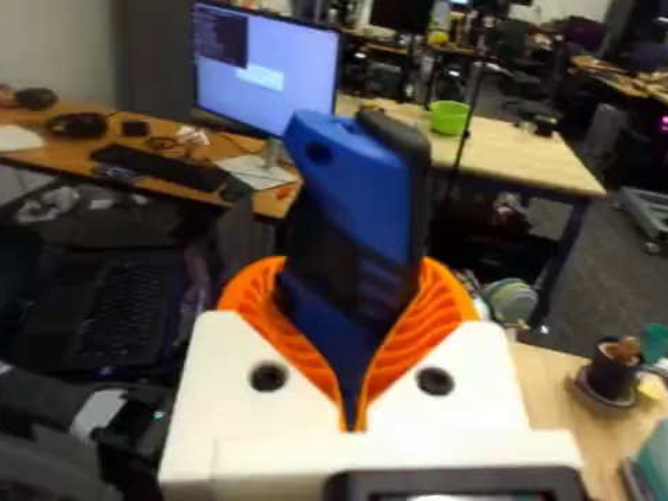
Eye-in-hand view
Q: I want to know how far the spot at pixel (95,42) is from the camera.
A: 295.3 centimeters
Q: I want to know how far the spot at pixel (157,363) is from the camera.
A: 78.3 centimeters
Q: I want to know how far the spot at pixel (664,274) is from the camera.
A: 342.8 centimeters
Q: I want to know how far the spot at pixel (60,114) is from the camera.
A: 187.5 centimeters
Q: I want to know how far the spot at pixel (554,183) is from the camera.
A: 227.7 centimeters
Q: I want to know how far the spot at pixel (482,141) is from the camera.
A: 267.9 centimeters
